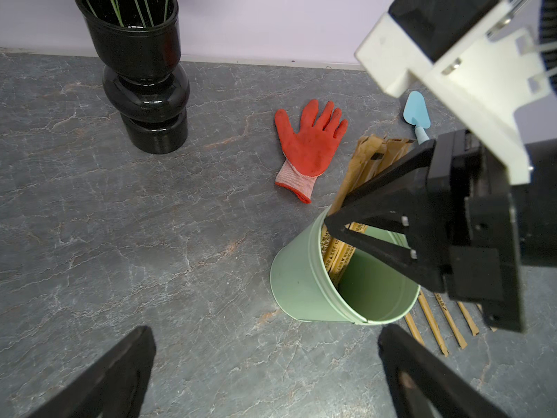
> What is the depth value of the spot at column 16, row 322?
roughly 23.7 centimetres
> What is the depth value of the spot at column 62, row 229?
roughly 28.1 centimetres
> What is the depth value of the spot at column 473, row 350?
roughly 39.3 centimetres
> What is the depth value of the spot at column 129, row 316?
roughly 27.0 centimetres
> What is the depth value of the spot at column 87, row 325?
roughly 25.4 centimetres
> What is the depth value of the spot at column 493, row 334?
roughly 41.4 centimetres
